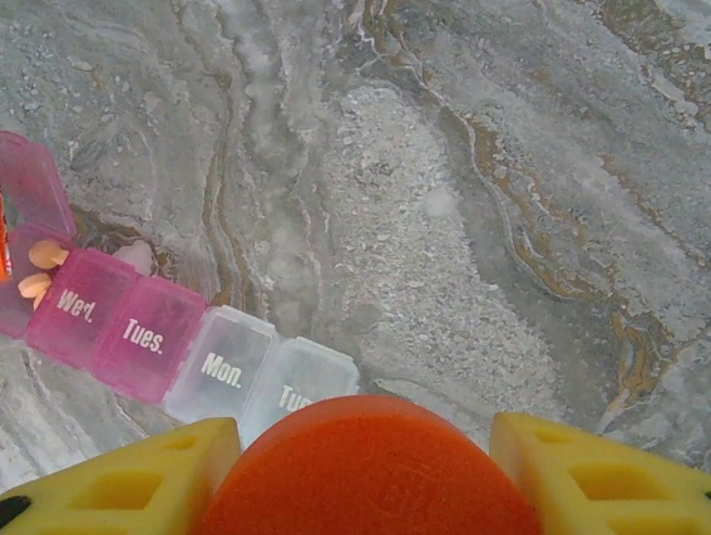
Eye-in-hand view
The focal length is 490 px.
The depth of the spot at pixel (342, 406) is 0.072 meters.
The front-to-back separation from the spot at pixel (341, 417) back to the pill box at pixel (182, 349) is 0.100 meters.
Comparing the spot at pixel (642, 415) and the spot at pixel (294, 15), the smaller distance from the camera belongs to the spot at pixel (642, 415).
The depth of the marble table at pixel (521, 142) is 0.202 meters.
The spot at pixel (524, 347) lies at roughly 0.181 meters from the camera.
